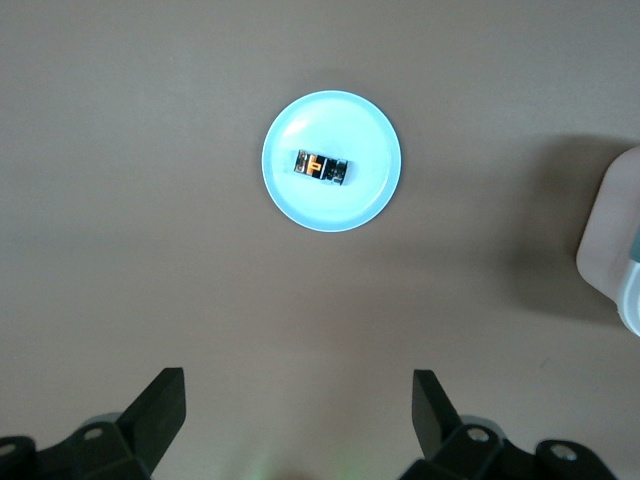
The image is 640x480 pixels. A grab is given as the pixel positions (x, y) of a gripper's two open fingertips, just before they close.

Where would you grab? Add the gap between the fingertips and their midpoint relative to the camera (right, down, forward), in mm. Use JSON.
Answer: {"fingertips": [[317, 185], [325, 147]], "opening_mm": 51, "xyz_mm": [-2, -105, 526]}

